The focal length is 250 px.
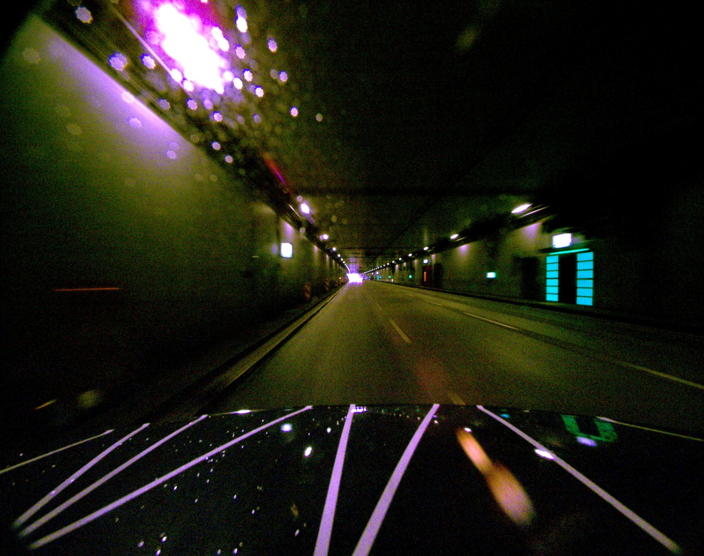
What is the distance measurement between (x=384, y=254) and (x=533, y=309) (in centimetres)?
2921

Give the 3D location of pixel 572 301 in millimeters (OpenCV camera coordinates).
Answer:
(9815, 943, 11088)

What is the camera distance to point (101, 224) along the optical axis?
321 centimetres

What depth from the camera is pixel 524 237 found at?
44.2 ft

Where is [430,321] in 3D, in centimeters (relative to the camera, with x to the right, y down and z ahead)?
(274, 144, 880)

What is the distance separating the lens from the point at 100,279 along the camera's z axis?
10.5 ft

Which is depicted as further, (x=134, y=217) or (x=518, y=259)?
(x=518, y=259)

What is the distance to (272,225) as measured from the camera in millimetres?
9771

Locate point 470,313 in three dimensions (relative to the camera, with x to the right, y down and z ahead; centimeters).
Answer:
(478, 135, 1007)

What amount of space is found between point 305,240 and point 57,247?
13469 mm

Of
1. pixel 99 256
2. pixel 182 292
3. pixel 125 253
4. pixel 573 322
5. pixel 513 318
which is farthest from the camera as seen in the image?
pixel 513 318

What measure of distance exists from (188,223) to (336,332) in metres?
4.84

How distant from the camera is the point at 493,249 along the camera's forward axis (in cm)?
1662

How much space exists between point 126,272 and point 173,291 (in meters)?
0.96

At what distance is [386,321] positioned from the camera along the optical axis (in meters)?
9.08

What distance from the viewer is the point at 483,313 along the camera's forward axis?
393 inches

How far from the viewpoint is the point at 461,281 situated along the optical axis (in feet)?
71.0

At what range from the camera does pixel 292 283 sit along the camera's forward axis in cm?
1275

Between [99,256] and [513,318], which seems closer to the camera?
[99,256]

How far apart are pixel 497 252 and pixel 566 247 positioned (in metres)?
5.58

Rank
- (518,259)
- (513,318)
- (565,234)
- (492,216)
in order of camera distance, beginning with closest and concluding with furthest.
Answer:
(513,318) → (565,234) → (518,259) → (492,216)

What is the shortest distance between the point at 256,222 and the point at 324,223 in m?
8.09

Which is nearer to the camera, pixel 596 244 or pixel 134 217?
pixel 134 217
